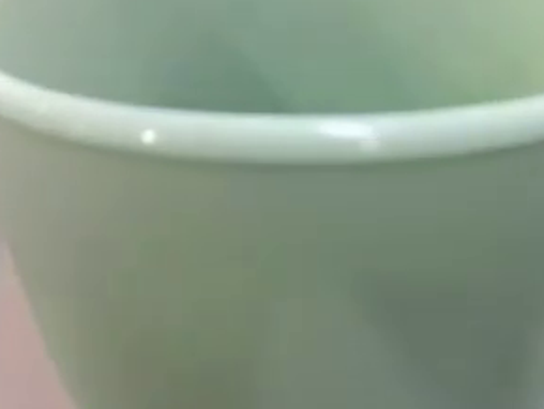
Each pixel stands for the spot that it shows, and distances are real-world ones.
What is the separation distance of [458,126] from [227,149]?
0.052ft

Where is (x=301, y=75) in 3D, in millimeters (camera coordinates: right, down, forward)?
(5, -21, 111)

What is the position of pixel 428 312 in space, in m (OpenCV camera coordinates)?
(0.013, 0.009, 0.053)

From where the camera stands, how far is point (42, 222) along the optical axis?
0.056 meters

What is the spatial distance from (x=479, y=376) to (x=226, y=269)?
0.092 ft

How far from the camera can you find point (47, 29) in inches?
3.32

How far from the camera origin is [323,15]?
0.349ft

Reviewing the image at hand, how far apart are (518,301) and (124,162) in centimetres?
3.5

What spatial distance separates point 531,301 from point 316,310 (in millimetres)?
20

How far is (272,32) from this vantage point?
108 millimetres

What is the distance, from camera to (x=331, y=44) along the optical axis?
108 millimetres

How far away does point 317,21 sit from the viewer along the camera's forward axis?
10.7 cm

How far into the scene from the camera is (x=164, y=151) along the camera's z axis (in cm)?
4.6

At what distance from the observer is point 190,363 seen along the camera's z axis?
0.192 feet

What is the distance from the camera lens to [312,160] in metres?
0.045

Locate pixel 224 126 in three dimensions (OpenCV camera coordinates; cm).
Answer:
(-0.3, -0.5, 4.5)
